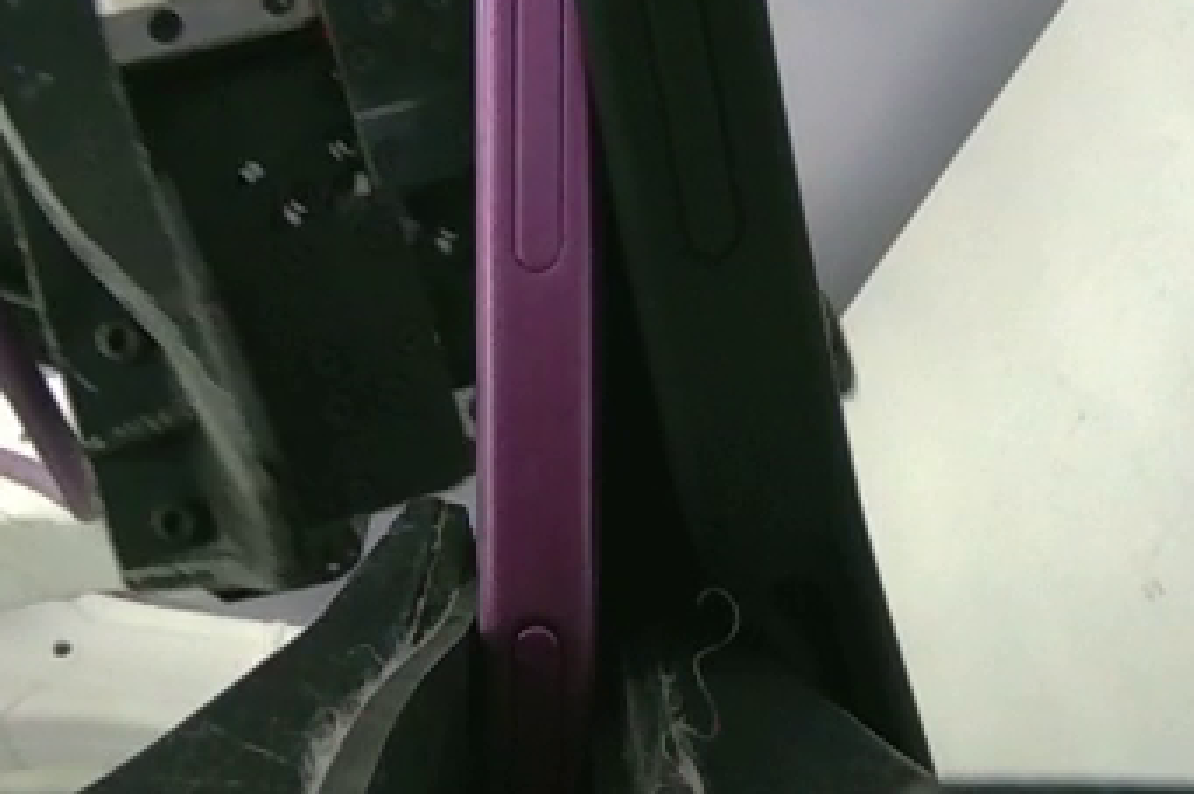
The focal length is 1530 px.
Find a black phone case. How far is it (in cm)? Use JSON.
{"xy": [695, 103], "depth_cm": 9.8}
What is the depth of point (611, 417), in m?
0.105
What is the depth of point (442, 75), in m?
0.257
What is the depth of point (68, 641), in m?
0.533
